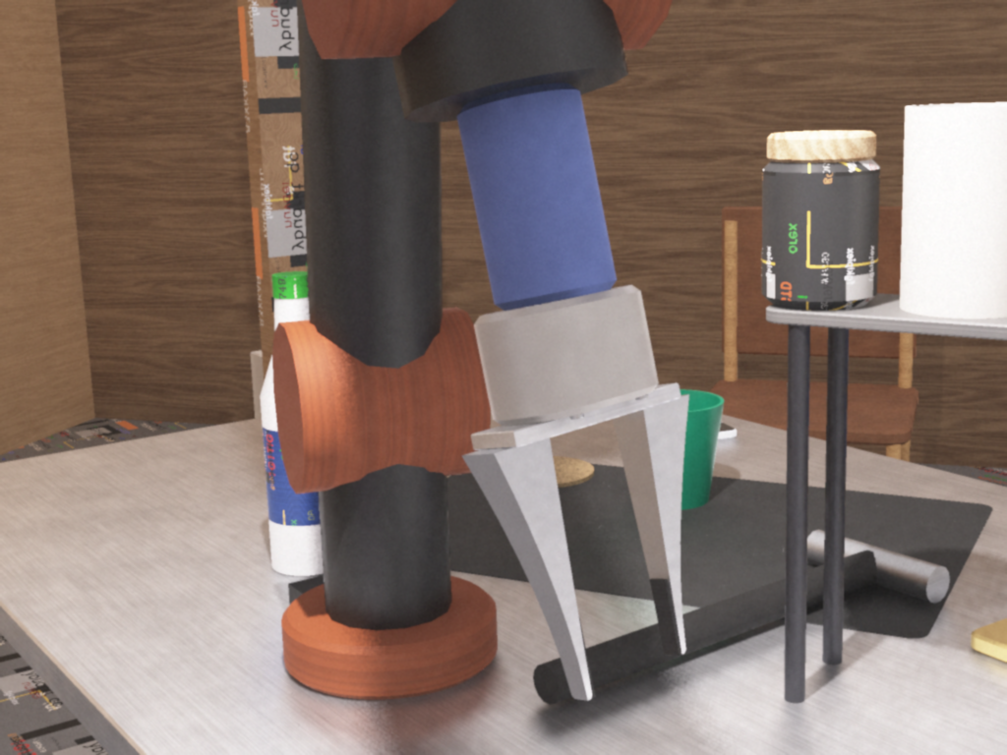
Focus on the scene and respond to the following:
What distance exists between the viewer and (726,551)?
1097 mm

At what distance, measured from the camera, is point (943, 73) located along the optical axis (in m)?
3.834

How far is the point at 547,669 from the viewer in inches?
32.82

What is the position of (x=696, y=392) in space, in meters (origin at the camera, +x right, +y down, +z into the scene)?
(0.174, 0.014, 1.250)

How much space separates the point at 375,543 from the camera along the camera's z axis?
0.863 meters

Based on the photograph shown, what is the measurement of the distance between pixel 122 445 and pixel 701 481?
649mm

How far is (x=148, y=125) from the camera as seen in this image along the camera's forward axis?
4674mm

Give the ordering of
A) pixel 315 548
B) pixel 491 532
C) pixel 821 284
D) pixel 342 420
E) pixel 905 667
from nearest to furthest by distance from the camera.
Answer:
1. pixel 821 284
2. pixel 342 420
3. pixel 905 667
4. pixel 315 548
5. pixel 491 532

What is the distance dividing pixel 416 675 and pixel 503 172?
450 millimetres

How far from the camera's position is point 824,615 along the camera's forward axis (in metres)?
0.883

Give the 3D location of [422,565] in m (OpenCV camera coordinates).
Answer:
(-0.051, 0.119, 0.875)

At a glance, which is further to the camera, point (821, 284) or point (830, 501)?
point (830, 501)

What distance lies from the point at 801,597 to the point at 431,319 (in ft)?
0.907

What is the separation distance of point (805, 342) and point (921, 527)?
1.370 ft

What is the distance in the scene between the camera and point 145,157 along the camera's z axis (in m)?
4.703

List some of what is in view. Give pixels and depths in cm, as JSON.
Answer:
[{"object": "jar", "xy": [820, 220], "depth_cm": 76.6}]

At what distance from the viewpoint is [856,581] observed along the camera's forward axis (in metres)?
0.989

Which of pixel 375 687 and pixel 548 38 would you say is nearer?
pixel 548 38
